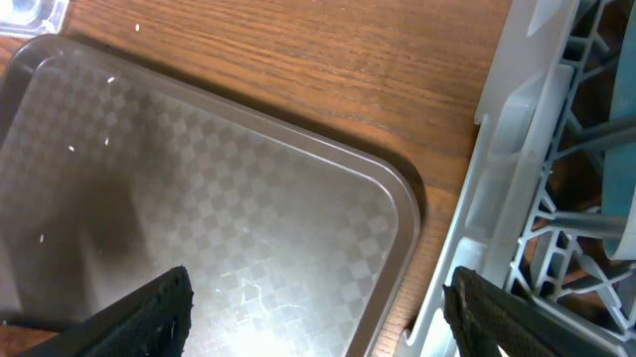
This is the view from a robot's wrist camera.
Q: Depth reading at the spot at (x=592, y=284)?
A: 184 mm
Q: I'm wondering how far the spot at (x=365, y=327) is from the spot at (x=339, y=158).
A: 124 mm
Q: From where this photo was taken, how far away is the spot at (x=109, y=15)?
A: 310 mm
Q: Estimate the camera's range to the spot at (x=365, y=327).
A: 229 mm
